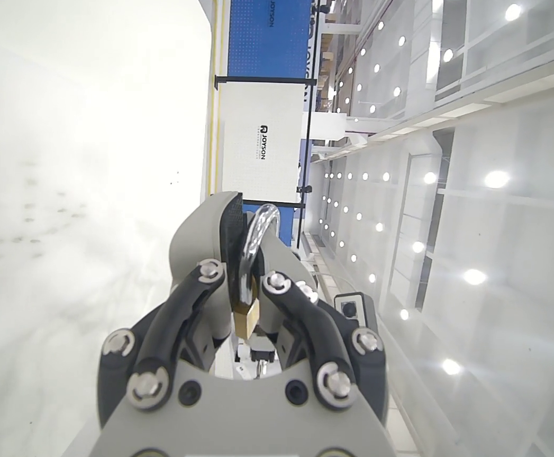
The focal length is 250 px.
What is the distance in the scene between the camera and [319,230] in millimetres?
12038

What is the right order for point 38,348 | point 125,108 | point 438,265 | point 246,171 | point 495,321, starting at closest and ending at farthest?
point 38,348 < point 125,108 < point 246,171 < point 495,321 < point 438,265

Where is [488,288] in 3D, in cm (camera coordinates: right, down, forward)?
(550.0, 156.7, 688.6)

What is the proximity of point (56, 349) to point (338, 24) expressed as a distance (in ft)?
44.460

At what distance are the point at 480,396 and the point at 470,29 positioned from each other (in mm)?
9477

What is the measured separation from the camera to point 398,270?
947.3 centimetres

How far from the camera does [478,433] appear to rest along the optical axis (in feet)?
21.964

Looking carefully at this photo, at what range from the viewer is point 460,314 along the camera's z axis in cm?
767.3

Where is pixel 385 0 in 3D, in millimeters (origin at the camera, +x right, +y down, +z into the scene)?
(3890, -8046, 8495)

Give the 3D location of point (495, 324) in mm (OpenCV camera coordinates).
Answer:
(5531, 2433, 6654)

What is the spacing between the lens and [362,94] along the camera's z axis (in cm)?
1049.1

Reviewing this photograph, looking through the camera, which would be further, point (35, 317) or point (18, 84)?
point (35, 317)

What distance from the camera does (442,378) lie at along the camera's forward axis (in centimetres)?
781.9

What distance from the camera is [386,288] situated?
9.706m

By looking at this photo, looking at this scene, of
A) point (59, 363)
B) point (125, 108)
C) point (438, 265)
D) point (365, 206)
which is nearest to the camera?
point (59, 363)

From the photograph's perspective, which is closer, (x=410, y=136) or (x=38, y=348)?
(x=38, y=348)

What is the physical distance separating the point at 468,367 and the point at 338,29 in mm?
12871

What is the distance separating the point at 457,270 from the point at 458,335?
6.223 ft

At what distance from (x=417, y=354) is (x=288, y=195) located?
832.0 centimetres

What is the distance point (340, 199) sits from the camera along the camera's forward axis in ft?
38.173

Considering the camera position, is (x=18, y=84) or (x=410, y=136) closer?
(x=18, y=84)

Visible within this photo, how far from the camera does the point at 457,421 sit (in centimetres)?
723.5

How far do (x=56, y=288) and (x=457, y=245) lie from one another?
9.377 meters
